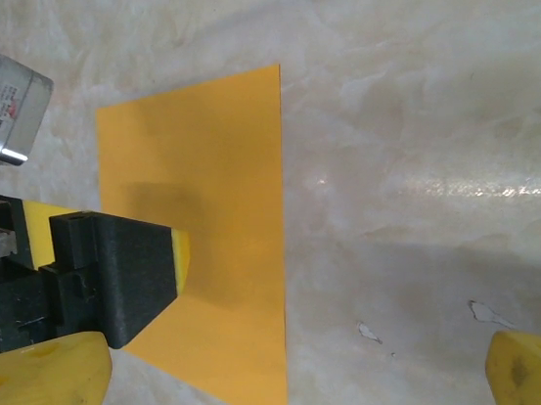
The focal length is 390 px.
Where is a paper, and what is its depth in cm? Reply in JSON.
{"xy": [191, 155], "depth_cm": 24.0}
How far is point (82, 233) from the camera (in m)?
0.156
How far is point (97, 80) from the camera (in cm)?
30.6
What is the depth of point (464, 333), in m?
0.147
